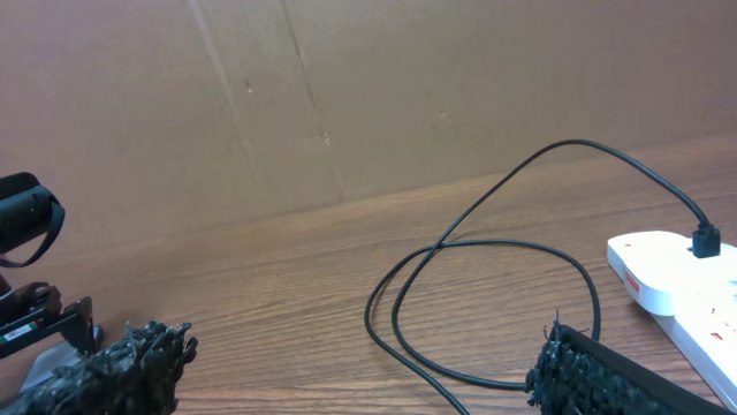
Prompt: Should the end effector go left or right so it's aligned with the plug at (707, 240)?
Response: right

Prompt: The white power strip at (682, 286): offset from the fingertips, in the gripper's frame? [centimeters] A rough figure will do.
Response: right: 22 / down: 9 / forward: 14

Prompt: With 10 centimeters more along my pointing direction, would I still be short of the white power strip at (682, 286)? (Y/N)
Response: Y

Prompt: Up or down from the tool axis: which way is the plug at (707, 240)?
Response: down

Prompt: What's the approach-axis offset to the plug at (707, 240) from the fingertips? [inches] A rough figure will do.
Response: 6

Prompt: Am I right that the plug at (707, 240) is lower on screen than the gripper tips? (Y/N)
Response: N

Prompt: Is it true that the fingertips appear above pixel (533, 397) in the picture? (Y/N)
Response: Y

